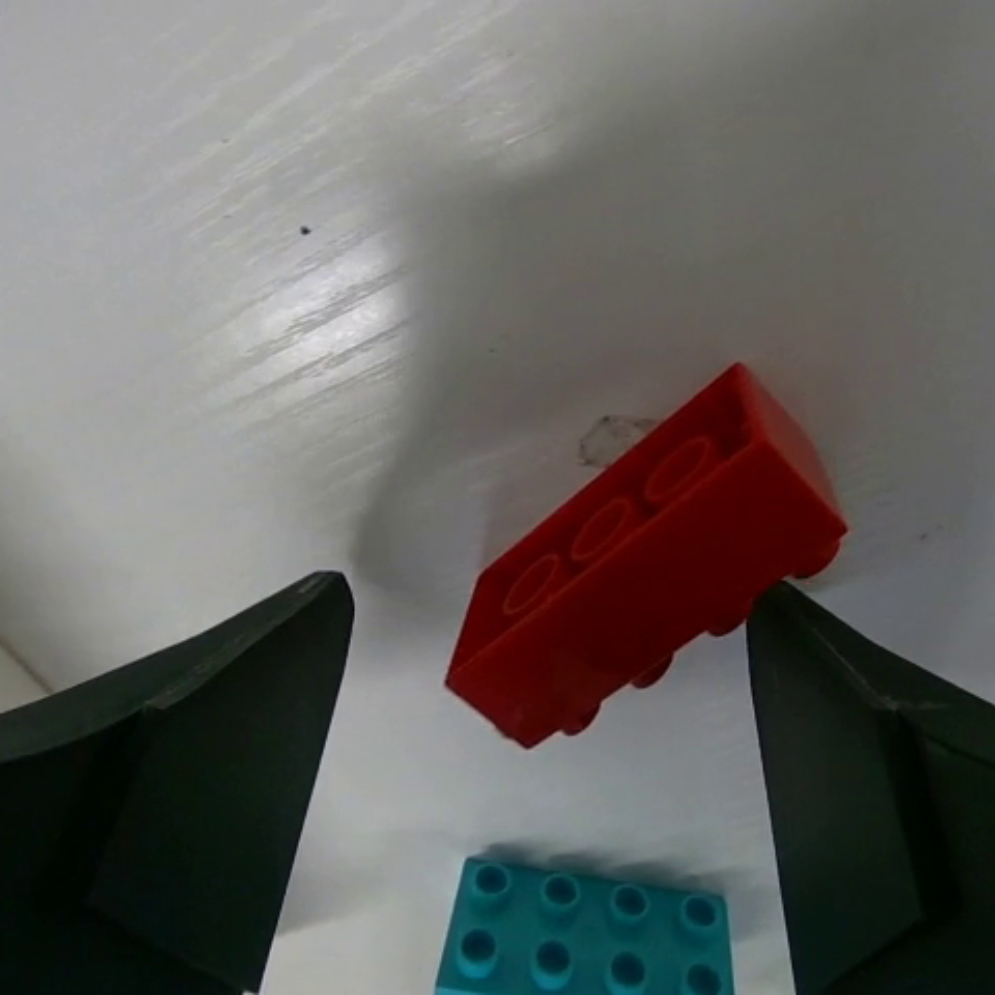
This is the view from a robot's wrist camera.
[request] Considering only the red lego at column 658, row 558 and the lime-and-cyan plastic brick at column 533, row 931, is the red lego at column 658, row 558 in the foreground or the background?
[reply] The foreground
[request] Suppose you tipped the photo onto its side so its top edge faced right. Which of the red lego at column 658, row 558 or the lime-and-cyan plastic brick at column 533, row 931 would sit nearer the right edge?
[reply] The red lego
